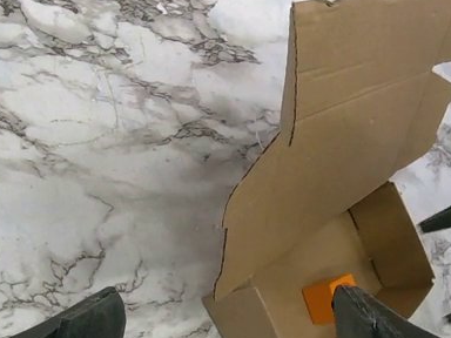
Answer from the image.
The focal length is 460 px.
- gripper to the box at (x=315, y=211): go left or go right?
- right
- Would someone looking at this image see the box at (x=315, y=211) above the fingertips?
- yes
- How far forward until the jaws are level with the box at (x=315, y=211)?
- 0.108 m
